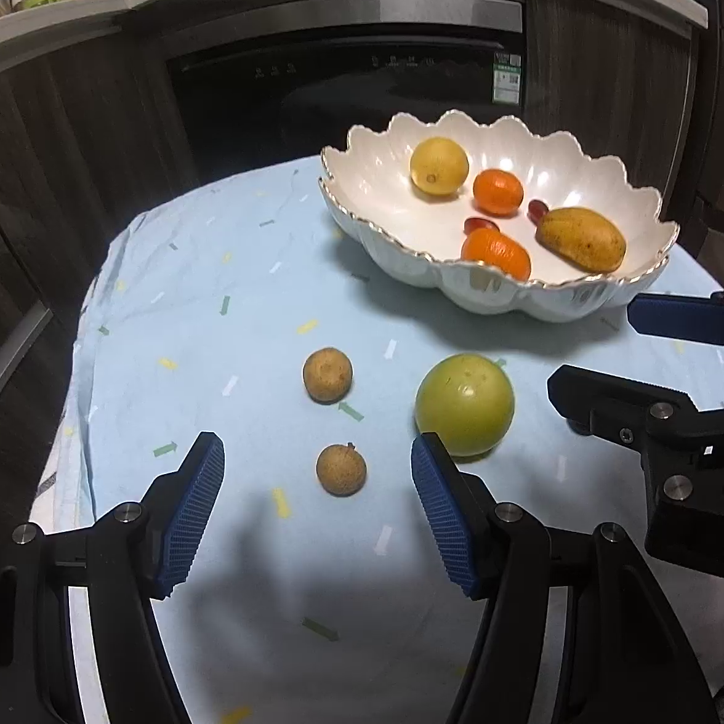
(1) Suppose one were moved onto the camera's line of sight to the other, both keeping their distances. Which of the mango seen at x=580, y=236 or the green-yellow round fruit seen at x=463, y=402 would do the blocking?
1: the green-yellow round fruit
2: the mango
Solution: 1
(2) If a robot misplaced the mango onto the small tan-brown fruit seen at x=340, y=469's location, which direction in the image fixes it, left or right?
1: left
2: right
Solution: 2
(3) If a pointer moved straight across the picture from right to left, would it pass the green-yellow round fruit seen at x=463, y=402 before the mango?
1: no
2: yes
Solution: 1
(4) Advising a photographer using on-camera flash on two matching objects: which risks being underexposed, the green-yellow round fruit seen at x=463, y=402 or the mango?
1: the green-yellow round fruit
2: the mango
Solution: 2
